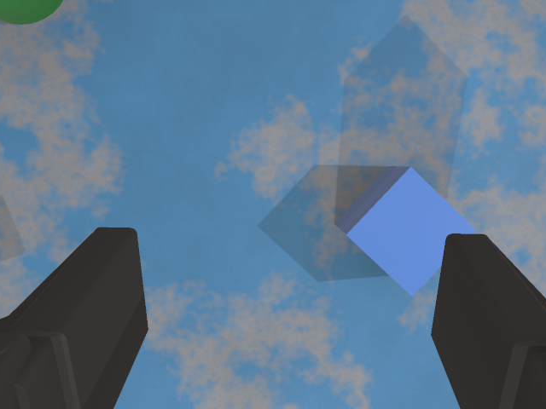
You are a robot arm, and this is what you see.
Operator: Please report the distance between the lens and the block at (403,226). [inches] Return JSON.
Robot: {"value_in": 8.4}
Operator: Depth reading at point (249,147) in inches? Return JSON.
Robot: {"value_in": 9.8}
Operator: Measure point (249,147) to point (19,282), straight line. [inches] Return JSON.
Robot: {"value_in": 5.3}
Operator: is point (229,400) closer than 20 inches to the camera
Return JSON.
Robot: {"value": true}
